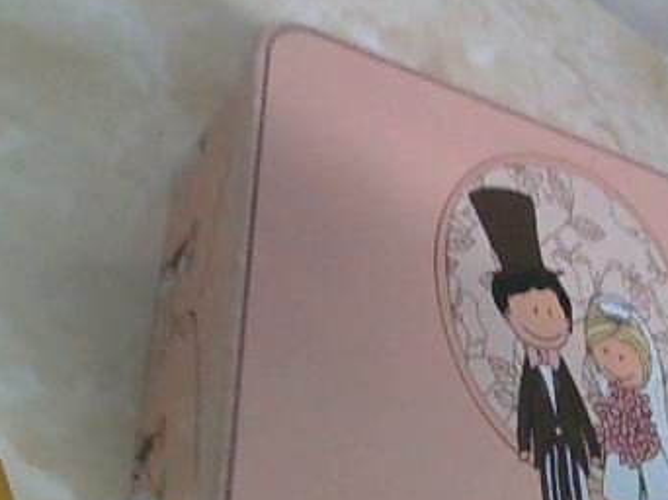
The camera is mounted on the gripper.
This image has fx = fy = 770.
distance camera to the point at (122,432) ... 9.8 inches
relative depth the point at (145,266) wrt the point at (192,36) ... -2.1 inches
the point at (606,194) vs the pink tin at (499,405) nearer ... the pink tin at (499,405)
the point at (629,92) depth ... 19.1 inches
